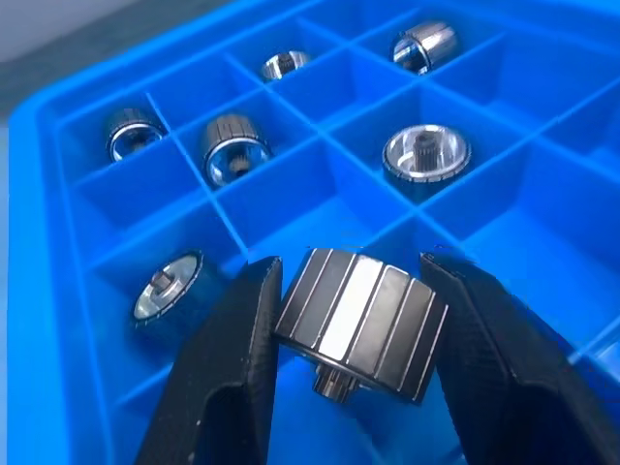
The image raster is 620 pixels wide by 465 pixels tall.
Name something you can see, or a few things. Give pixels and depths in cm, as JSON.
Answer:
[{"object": "ribbed metal roller", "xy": [357, 321], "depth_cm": 8.0}]

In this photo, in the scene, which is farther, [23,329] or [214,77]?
[214,77]

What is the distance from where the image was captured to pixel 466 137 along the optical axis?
0.157m

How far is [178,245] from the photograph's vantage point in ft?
0.508

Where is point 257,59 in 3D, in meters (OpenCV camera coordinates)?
(-0.033, -0.109, 0.232)

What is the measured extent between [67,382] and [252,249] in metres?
0.091

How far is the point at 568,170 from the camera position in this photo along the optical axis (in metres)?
0.125

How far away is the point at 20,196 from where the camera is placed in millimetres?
141

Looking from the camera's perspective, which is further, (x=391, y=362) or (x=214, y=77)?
(x=214, y=77)

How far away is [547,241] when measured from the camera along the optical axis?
14.1 cm

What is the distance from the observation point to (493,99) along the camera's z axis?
0.636 feet

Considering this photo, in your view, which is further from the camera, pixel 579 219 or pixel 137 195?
pixel 137 195

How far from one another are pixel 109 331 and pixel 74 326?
0.016m

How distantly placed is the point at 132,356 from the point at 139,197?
9.3 centimetres

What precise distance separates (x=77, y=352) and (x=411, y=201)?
125 millimetres

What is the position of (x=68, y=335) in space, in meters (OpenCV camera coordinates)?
(-0.064, 0.026, 0.100)

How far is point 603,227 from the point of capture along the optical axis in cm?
12.3

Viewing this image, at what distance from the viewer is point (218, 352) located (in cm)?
6.7
